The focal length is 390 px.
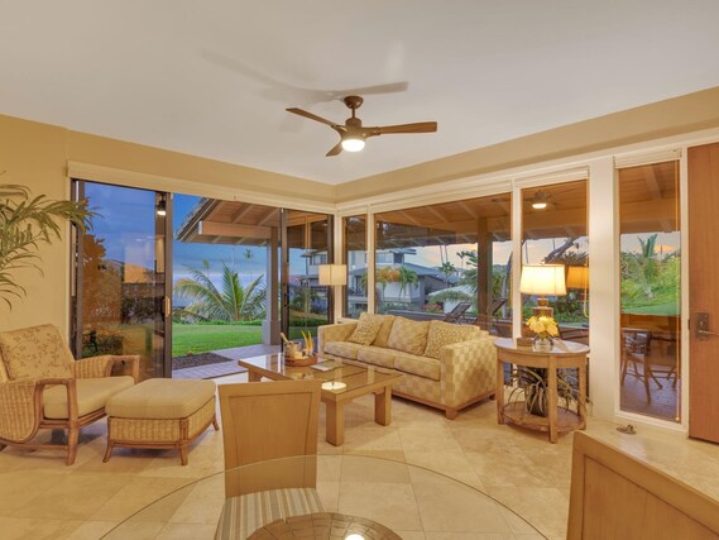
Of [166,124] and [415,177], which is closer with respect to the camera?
[166,124]

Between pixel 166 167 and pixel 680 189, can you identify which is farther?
pixel 166 167

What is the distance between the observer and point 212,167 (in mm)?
4747

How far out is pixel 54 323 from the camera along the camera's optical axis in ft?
11.8

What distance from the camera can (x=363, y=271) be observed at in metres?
5.95

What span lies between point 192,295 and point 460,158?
5952 mm

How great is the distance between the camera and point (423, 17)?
2187 mm

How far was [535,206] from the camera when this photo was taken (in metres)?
4.14

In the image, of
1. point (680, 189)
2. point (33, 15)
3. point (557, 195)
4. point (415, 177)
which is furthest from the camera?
point (415, 177)

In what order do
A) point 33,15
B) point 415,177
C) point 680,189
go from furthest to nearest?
point 415,177, point 680,189, point 33,15

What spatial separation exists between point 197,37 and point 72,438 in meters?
2.79

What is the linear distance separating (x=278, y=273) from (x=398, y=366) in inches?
102

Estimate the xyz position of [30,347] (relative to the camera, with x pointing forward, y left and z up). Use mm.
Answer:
(2932, 2588, -607)

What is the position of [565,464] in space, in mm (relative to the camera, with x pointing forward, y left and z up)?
(2762, -1434, -1361)

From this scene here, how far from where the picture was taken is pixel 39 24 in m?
2.17

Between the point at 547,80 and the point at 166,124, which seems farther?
the point at 166,124

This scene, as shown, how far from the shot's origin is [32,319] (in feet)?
11.4

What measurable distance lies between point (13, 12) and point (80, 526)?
2820 mm

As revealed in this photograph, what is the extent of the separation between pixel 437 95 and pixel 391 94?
377 mm

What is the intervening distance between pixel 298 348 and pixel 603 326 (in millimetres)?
2874

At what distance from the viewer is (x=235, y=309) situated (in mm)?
8029

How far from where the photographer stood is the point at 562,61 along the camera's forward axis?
8.78 ft

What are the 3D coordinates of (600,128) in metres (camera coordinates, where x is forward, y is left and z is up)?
(3.64, -2.20, 1.30)
